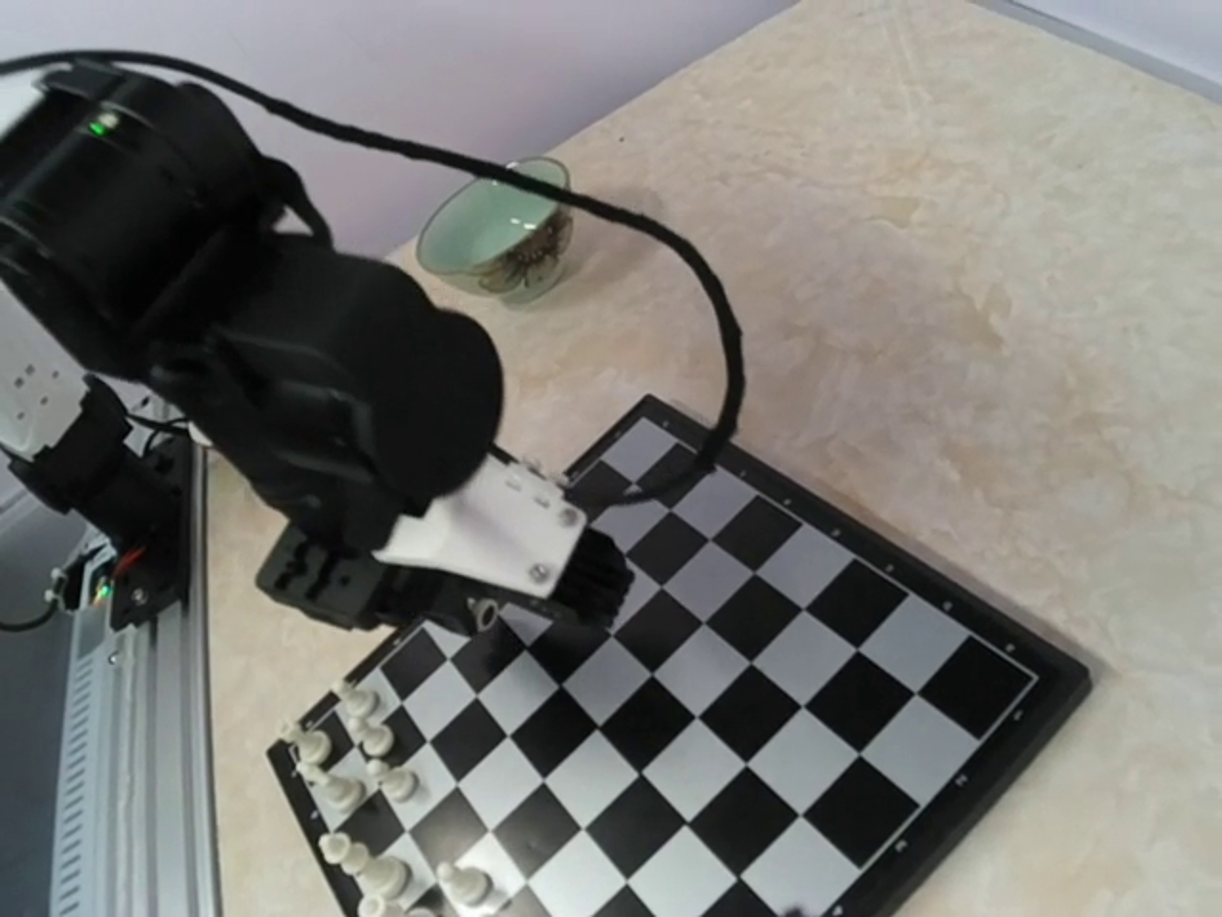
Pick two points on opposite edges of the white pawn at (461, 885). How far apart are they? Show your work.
Physical size ≈ 2.1 cm
Edge pixels: (439, 882), (489, 889)
Size in pixels = √((489 - 439)² + (889 - 882)²) = 50 px
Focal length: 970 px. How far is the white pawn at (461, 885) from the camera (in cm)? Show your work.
Distance = focal length × physical size / size in pixels = 970 × 2.1 / 50 = 40.7 cm
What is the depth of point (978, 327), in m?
0.477
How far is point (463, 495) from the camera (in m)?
0.353
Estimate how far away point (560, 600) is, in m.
0.352
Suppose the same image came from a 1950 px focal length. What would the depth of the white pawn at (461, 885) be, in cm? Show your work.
Distance = focal length × physical size / size in pixels = 1950 × 2.1 / 50 = 81.9 cm
